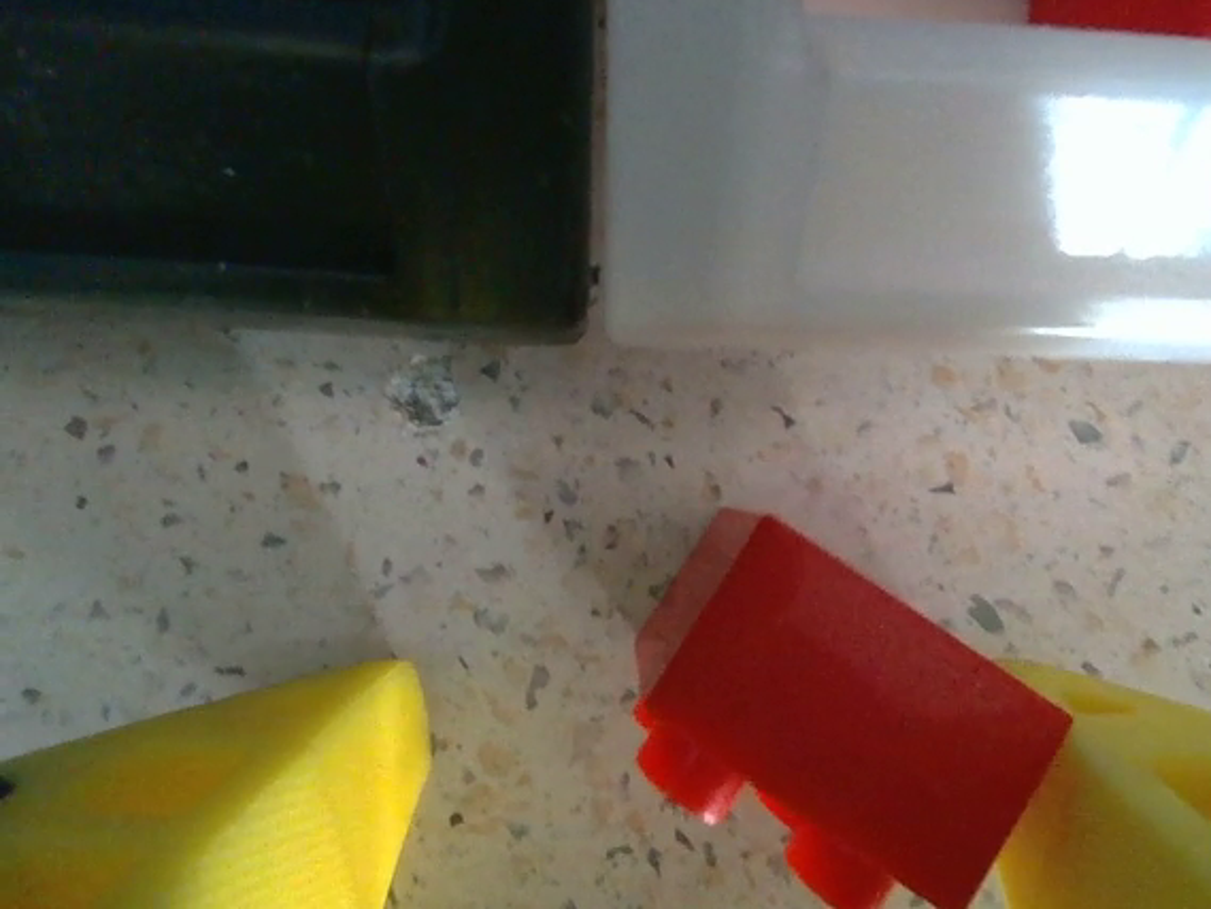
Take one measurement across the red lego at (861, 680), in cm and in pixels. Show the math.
Actual span ~ 2.0 cm
Edges: (774, 811), (909, 609)
Apparent span = sqrt((909 - 774)**2 + (811 - 609)**2) = 243 px
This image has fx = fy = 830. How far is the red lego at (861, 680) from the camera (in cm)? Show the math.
Depth = focal length * actual span / apparent span = 830 * 2.0 / 243 = 6.8 cm
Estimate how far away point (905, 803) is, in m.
0.07
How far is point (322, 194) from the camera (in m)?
0.06
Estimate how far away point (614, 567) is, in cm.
9.8
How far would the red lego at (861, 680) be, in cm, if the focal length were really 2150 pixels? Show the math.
Depth = focal length * actual span / apparent span = 2150 * 2.0 / 243 = 17.7 cm
